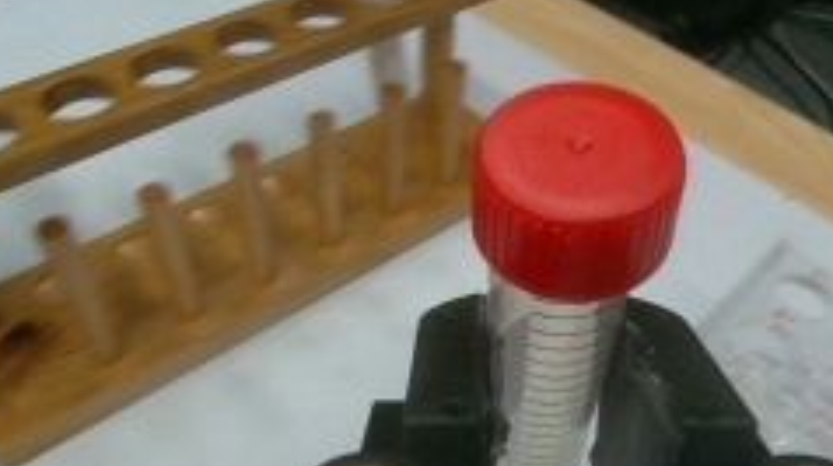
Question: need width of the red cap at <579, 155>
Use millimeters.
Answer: 16 millimetres

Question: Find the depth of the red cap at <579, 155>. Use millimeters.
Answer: 59 millimetres

